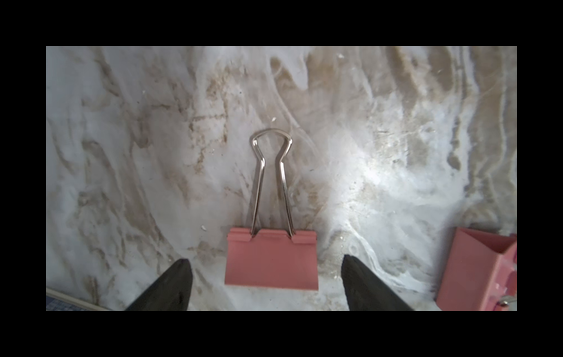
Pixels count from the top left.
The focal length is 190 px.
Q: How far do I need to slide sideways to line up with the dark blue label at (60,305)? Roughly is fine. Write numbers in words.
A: left: six inches
